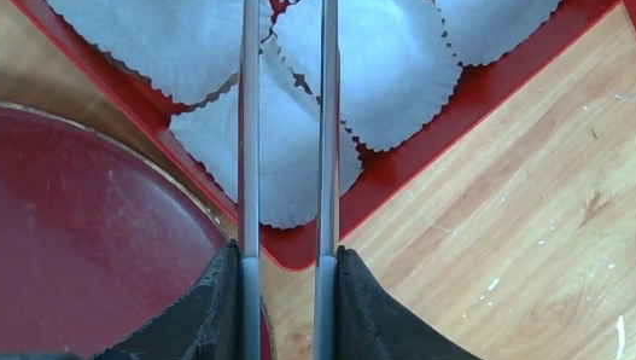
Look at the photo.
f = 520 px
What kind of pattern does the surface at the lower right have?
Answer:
Wood grain
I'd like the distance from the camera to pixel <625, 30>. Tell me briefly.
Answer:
The camera is 29.2 cm from pixel <625, 30>.
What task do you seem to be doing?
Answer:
Handling paper liners in a tray
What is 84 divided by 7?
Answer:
12
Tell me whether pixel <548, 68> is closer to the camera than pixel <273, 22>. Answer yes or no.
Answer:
no
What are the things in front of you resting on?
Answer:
They are resting on a light brown wooden surface.
